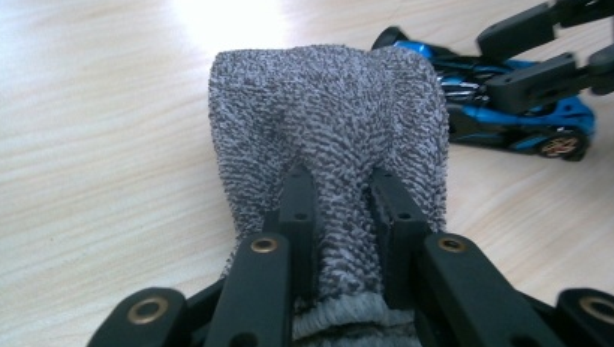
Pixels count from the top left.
I need the depth offset of the spot at pixel <175, 184> relative to the spot at pixel <316, 266>, please.
Around 93 millimeters

I need the depth offset of the spot at pixel <128, 169> relative to the spot at pixel <150, 255>, please.
Around 24 millimeters

I need the depth offset of the spot at pixel <90, 156> relative to the spot at pixel <369, 235>, please.
Around 94 millimeters

Give the depth of the spot at pixel <69, 298> relative to the camera.
Around 134 millimeters

How far is the spot at pixel <90, 156> to the spot at pixel <369, 235>?
Around 164 millimeters

Tell me how far it is between the spot at pixel <150, 255> and the spot at pixel <128, 169>.
Around 52 millimeters

Please compute the straight-line distance between the spot at pixel <316, 266> and the spot at pixel <175, 184>.
Around 118 millimeters

